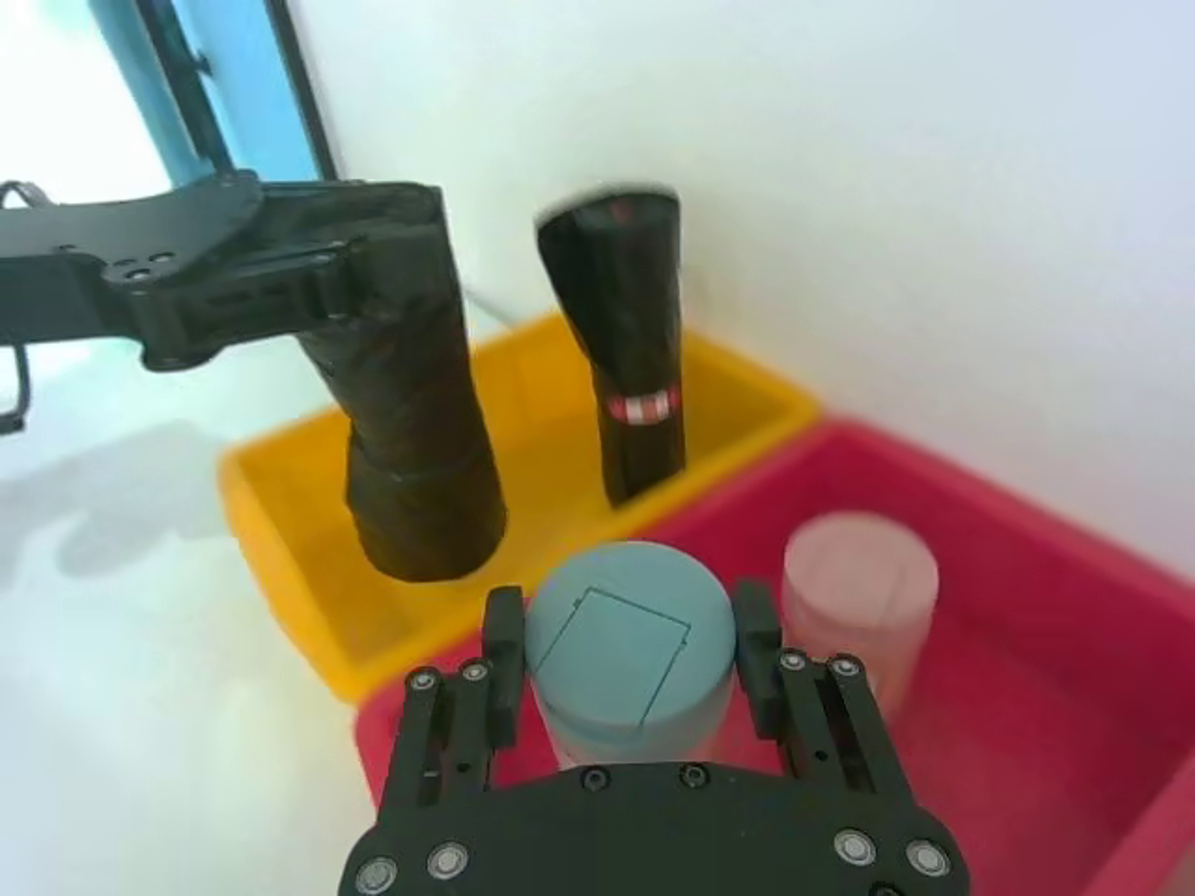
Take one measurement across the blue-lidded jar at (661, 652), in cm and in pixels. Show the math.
True size ≈ 4.3 cm
Edges: (527, 652), (734, 652)
Size in pixels = 734 - 527 = 207 px
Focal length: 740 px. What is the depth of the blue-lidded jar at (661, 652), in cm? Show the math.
Depth = focal length · true size / size in pixels = 740 · 4.3 / 207 = 15.4 cm
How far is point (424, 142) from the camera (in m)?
0.598
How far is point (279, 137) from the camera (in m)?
1.199
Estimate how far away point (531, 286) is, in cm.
55.1
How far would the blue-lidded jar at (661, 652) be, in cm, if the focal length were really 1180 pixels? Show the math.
Depth = focal length · true size / size in pixels = 1180 · 4.3 / 207 = 24.5 cm
